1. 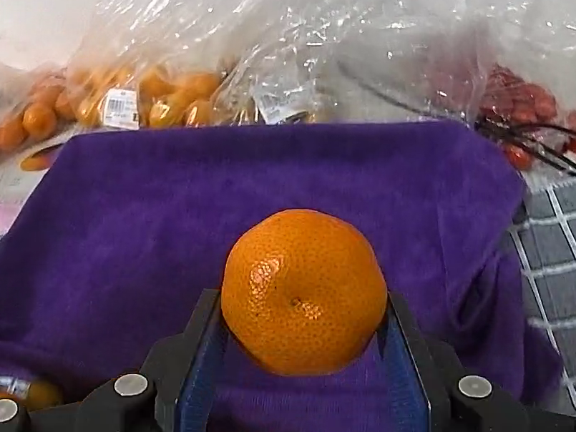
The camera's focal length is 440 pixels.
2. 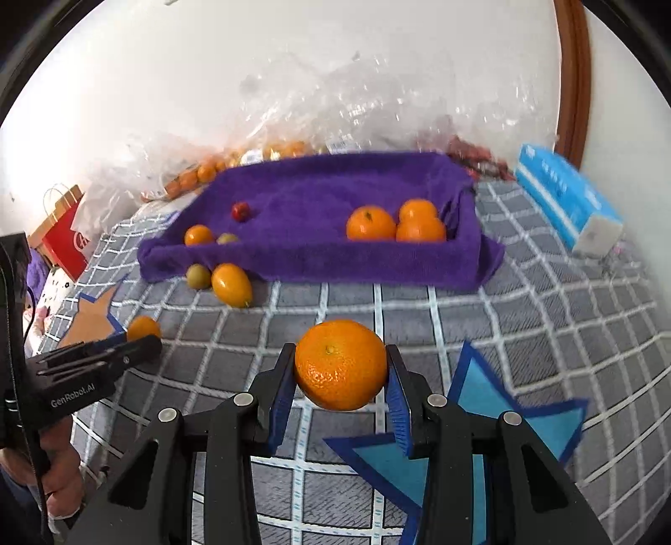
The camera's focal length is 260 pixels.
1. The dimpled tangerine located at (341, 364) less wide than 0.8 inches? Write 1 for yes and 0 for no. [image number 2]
0
